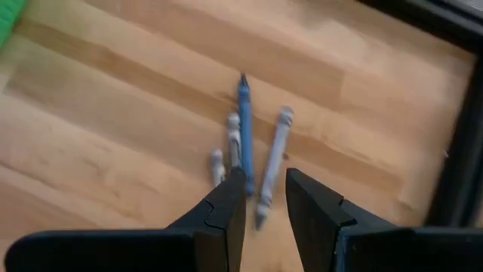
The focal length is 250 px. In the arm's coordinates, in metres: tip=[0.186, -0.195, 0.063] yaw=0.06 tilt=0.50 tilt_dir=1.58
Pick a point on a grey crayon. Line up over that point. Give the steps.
Grey crayon: at (273, 154)
Going straight down, the gripper lands at: (257, 174)
Gap right in the image ~ 0.012 m
Gap up in the image ~ 0.014 m
Image right, in the arm's axes = (cos(yaw), sin(yaw)) = (cos(0.06), sin(0.06)) = (0.998, 0.060)
Image up, in the arm's axes = (-sin(yaw), cos(yaw)) = (-0.060, 0.998)
Move = gap right * image right + gap up * image up = 0.012 * (0.998, 0.060) + 0.014 * (-0.060, 0.998) = (0.011, 0.015) m
Target = tip + move = (0.186, -0.195) + (0.011, 0.015) = (0.197, -0.180) m
Distance to move = sqrt(0.011**2 + 0.015**2) = 0.019 m
Lined up before the move (within 0.02 m)? 0.019 < 0.02, so yes
